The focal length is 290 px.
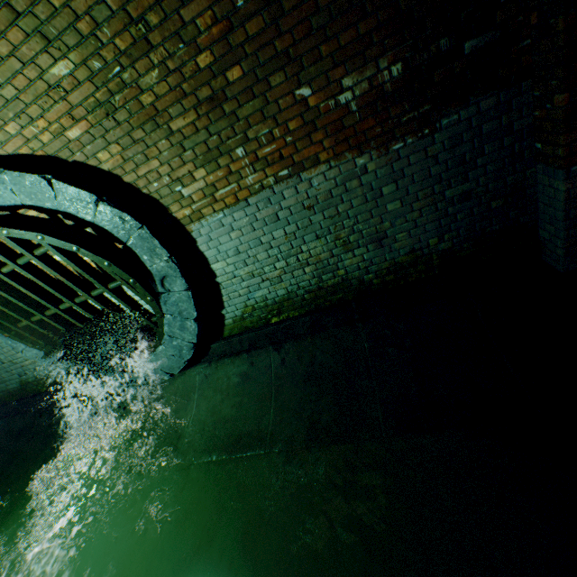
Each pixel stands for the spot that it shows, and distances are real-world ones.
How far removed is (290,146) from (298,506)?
3366 mm

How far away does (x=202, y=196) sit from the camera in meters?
3.15

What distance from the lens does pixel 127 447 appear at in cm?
408

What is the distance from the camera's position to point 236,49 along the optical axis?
2314 mm

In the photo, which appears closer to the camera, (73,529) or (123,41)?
(123,41)

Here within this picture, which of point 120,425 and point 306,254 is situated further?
point 120,425

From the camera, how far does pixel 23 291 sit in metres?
3.55

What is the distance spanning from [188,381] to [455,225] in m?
4.07

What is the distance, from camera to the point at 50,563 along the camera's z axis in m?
3.27

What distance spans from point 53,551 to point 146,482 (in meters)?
1.19

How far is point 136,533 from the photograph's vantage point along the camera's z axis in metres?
3.11

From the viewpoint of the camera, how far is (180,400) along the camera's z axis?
423cm

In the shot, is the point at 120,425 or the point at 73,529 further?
the point at 120,425

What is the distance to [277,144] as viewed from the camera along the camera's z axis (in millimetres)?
2787

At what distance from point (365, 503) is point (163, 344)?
3.09 m

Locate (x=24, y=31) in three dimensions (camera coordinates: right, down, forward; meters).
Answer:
(-1.90, -1.85, 2.07)

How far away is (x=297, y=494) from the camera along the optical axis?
2727 millimetres

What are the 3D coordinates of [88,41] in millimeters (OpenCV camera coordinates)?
(-1513, -1875, 2186)

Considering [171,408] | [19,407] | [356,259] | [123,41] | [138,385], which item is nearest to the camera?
[123,41]

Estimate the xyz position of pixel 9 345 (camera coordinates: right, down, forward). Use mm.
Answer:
(-4333, 889, 4480)

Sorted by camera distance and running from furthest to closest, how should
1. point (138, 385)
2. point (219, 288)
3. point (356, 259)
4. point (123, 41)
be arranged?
point (138, 385) > point (219, 288) > point (356, 259) > point (123, 41)

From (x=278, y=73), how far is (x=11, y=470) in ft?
23.5

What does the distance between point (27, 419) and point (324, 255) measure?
21.6 ft
